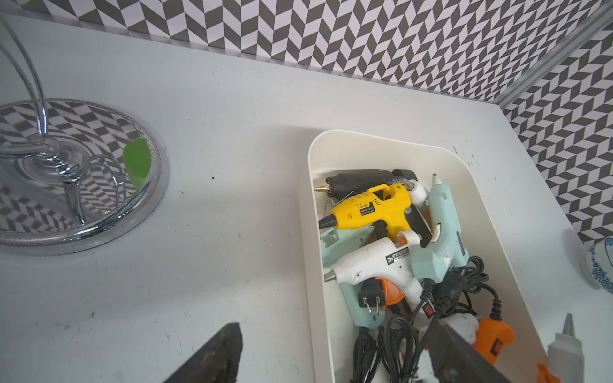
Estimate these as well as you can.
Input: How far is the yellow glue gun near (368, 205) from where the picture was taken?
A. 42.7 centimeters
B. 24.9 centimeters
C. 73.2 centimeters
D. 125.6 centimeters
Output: B
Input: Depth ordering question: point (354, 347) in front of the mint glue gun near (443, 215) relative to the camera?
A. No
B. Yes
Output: B
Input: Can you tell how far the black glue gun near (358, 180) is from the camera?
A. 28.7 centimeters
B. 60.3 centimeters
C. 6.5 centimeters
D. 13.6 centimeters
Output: A
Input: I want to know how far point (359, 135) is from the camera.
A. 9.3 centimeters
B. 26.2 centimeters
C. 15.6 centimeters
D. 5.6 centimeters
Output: B
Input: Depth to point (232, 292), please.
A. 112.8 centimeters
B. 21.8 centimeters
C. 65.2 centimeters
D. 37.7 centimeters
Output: B
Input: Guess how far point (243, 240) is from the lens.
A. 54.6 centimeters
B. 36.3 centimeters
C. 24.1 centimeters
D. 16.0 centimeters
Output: C
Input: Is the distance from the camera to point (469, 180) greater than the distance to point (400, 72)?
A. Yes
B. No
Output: B
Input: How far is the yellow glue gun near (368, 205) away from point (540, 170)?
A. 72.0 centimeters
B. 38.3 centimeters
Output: A
